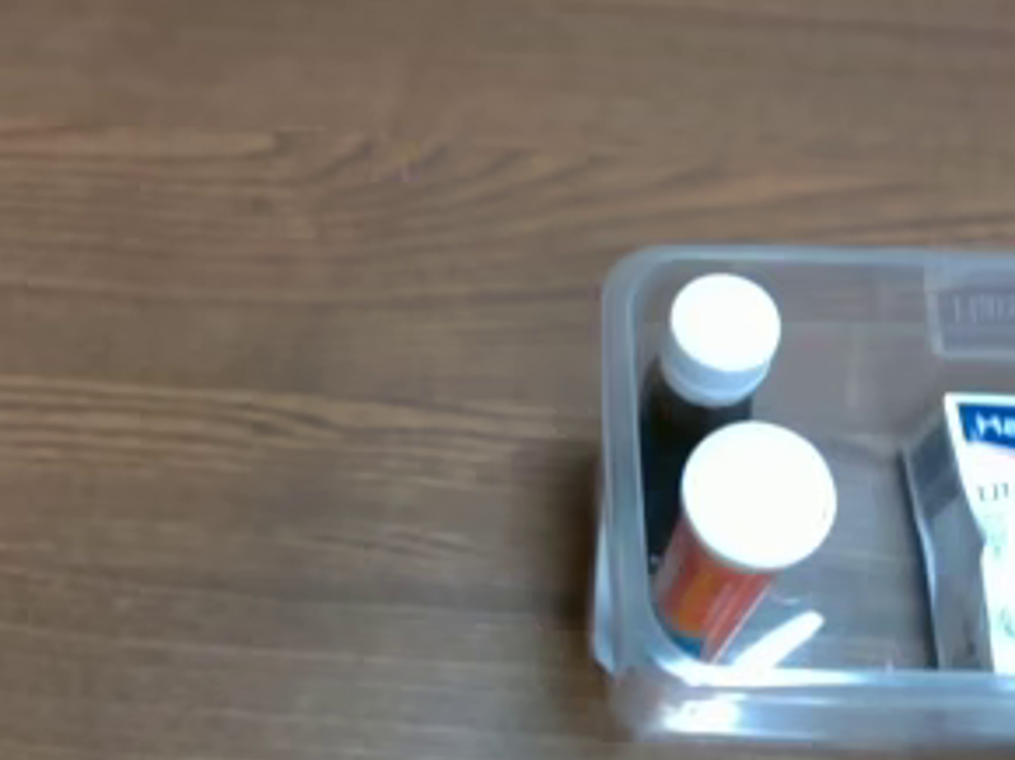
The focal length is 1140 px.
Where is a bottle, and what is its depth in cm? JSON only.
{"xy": [761, 478], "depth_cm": 25.4}
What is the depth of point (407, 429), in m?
0.412
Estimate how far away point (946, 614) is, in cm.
38.1
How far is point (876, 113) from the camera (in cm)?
48.5
